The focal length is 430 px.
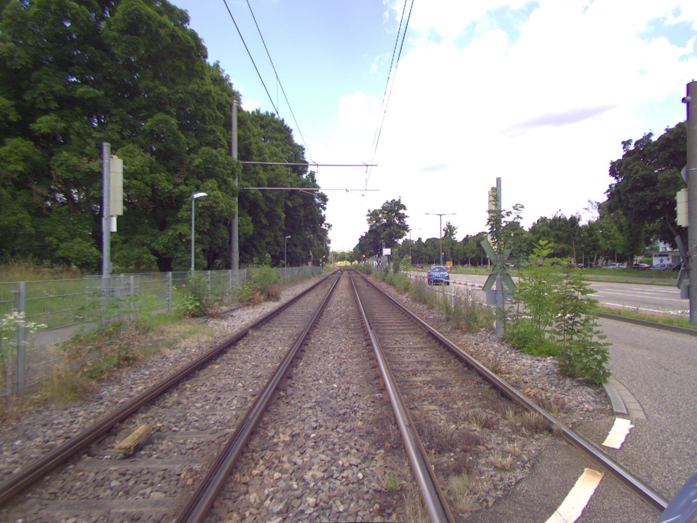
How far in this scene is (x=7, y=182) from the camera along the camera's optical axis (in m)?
20.6

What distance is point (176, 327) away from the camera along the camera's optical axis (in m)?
9.93

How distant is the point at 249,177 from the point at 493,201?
26262 mm

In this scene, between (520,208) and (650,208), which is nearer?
(520,208)

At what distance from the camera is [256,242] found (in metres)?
45.5

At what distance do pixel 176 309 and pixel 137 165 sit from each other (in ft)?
34.3

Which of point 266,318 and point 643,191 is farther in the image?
point 643,191

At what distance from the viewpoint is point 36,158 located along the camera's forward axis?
19.0 metres

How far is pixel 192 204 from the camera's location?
19374 millimetres

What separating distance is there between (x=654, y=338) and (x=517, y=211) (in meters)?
3.90

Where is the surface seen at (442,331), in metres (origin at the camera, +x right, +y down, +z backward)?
(2.34, 1.67, -10.63)

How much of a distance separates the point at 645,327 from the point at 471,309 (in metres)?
4.22

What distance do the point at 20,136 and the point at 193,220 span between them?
9275mm

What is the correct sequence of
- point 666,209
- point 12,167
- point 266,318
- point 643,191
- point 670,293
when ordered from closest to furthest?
point 266,318 → point 12,167 → point 670,293 → point 643,191 → point 666,209

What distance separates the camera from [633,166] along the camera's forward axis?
120 ft

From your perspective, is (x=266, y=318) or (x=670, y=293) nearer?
(x=266, y=318)

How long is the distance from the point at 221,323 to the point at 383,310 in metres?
6.21

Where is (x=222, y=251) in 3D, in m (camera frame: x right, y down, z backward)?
(-9.23, -0.70, -32.08)

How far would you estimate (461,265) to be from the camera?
61477 mm

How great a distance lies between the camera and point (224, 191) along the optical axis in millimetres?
24303

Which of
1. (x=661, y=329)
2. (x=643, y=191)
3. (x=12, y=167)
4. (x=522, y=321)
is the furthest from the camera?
(x=643, y=191)

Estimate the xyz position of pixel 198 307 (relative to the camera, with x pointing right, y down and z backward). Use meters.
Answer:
(-4.23, 1.26, -12.43)

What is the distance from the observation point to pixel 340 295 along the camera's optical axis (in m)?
23.4
